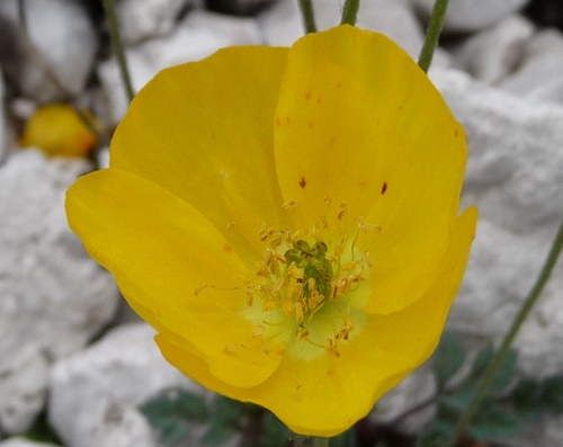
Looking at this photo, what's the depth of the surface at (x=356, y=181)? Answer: ~12.3 cm
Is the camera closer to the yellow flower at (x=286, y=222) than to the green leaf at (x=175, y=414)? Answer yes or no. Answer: yes
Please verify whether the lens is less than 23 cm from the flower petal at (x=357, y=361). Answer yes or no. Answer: yes
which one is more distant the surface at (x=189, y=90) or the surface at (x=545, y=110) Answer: the surface at (x=545, y=110)
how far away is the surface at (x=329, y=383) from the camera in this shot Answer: ~11.7 cm
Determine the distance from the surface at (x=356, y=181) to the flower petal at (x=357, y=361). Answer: ~1.9 cm
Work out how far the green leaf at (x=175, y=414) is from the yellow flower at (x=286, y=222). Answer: ~5.0 cm
